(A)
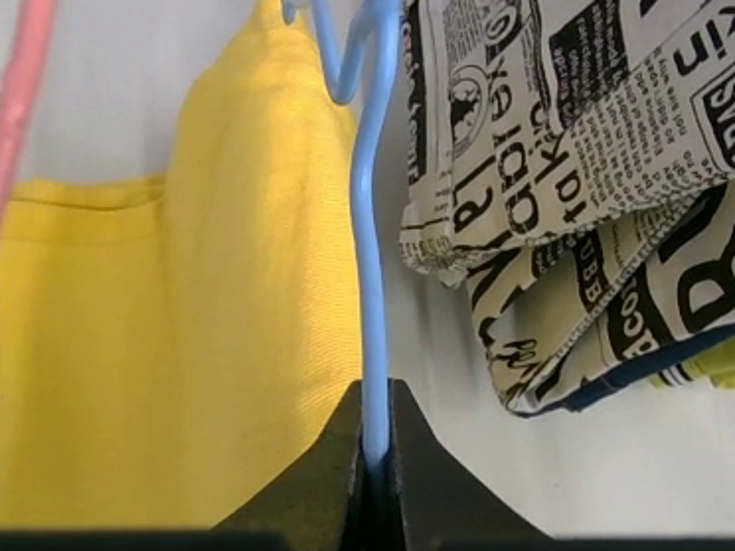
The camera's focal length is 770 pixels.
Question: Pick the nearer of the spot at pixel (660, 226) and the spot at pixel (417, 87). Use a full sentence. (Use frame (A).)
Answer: Between the spot at pixel (660, 226) and the spot at pixel (417, 87), the one that comes first in depth is the spot at pixel (660, 226).

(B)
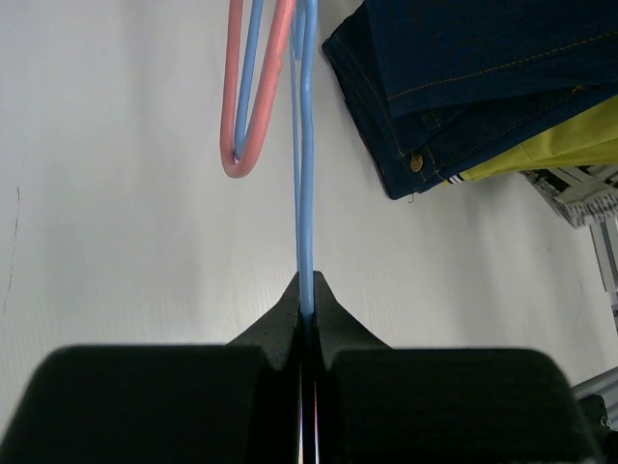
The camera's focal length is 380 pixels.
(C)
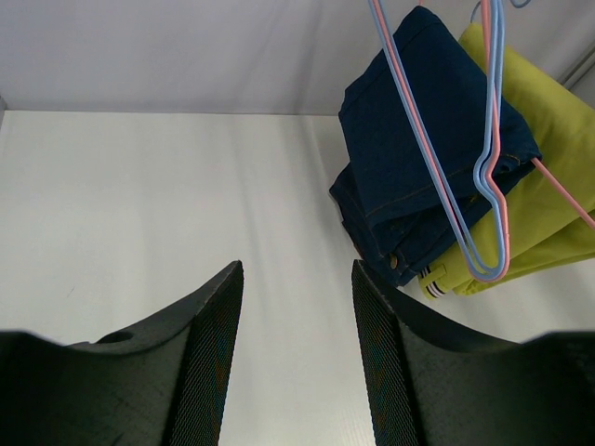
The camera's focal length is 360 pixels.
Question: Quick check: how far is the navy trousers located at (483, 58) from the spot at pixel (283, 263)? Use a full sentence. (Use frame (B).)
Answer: The estimated distance from the spot at pixel (283, 263) to the navy trousers located at (483, 58) is 0.246 meters.

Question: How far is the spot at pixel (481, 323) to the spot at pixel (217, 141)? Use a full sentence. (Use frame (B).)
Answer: The segment joining the spot at pixel (481, 323) and the spot at pixel (217, 141) has a length of 0.392 meters.

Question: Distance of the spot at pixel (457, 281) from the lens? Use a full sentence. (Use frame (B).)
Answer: The range from the camera to the spot at pixel (457, 281) is 0.479 meters.

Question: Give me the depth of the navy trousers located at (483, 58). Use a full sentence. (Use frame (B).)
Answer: The camera is separated from the navy trousers located at (483, 58) by 0.272 meters.

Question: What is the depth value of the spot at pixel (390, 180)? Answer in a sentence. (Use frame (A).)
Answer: The camera's distance to the spot at pixel (390, 180) comes out to 0.490 meters.

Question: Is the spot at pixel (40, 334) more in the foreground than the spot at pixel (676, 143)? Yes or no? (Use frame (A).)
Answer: no

